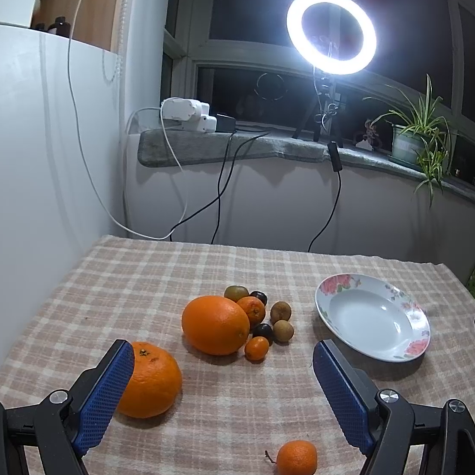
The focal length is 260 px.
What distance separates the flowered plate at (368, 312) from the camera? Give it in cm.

Approx. 34.0 centimetres.

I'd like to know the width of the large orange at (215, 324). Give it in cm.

Approx. 7.2 centimetres.

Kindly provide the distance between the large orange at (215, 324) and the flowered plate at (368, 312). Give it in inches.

Approx. 9.2 inches.

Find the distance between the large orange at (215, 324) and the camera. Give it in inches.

Approx. 10.1 inches.

